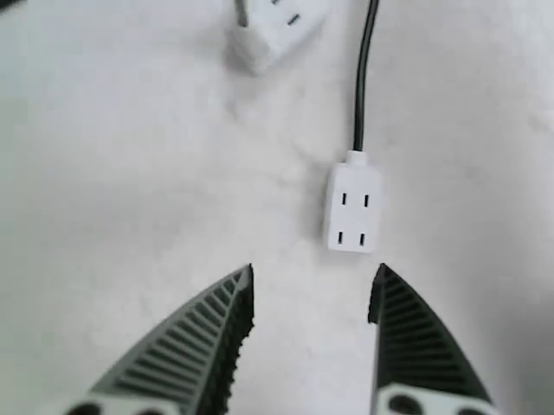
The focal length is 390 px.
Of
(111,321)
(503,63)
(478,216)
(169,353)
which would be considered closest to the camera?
(169,353)

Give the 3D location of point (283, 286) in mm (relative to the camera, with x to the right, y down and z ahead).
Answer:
(4, 51, 250)

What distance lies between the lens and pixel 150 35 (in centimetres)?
21.6

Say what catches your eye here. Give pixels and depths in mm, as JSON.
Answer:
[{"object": "desk", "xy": [130, 155], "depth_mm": 234}]

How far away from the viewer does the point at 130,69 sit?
0.725 ft

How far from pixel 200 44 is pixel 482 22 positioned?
15.0 centimetres

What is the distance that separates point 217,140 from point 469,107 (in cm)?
14.2

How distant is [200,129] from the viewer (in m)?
0.228

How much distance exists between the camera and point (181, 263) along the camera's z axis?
0.250 metres

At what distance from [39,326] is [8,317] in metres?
0.022

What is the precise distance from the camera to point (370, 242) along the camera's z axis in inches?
8.99

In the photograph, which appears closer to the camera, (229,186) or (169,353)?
(169,353)

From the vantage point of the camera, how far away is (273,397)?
0.270 m

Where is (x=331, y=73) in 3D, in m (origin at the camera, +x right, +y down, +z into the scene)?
(0.030, -0.074, 0.216)

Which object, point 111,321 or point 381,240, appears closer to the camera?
point 381,240

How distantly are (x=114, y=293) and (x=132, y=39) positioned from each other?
6.20 inches

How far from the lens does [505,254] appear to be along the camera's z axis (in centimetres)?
23.7

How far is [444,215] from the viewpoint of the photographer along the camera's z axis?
23.3 cm
